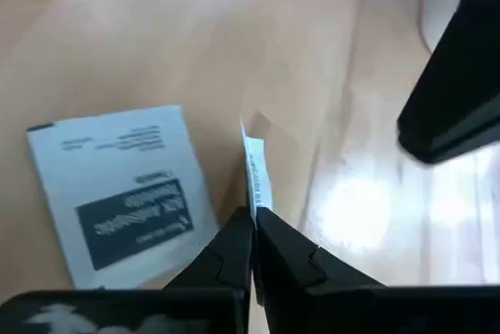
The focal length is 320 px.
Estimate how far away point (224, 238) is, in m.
0.080
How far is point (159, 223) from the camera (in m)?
0.110
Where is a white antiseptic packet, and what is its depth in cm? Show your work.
Position in the image: (118, 166)
Endpoints: (102, 115), (153, 277)
Apparent size = √((153 - 102)² + (277 - 115)²) = 170 px
True size ≈ 5.7 cm
Distance from the camera = focal length × true size / apparent size = 320 × 5.7 / 170 = 10.7 cm
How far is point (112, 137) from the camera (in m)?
0.106
